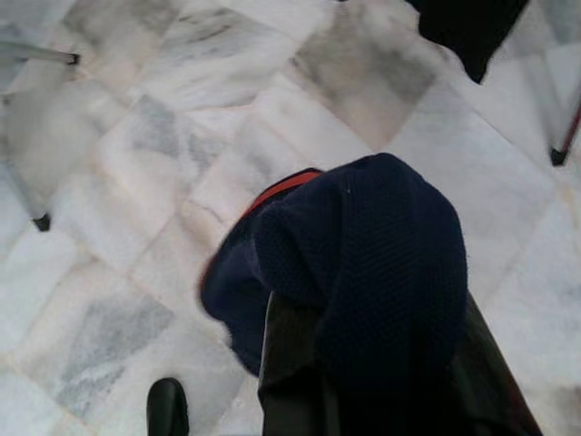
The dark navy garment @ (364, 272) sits 56 millimeters from the camera.
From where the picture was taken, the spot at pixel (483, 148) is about 747 millimeters away.
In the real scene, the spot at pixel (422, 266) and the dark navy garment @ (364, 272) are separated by 10 millimeters, point to point.
